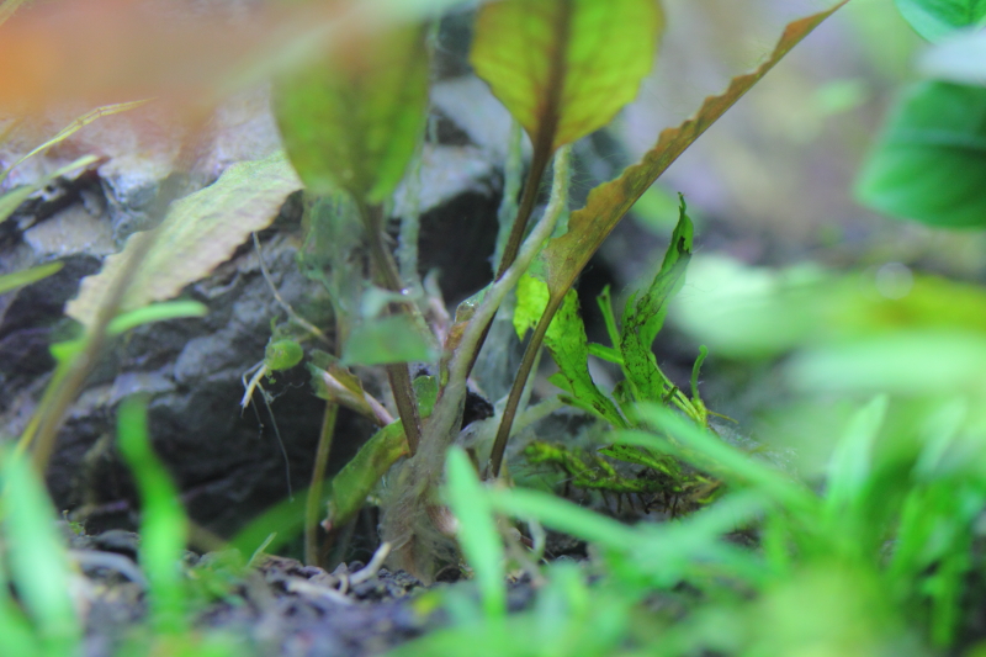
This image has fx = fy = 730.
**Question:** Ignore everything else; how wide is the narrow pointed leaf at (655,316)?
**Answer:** about 0.6 centimeters

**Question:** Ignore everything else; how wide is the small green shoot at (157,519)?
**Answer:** about 0.5 centimeters

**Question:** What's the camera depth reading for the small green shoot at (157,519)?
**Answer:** about 7.6 centimeters

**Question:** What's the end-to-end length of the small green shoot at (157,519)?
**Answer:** about 2.5 centimeters

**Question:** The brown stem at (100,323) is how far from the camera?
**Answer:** about 9.0 centimeters

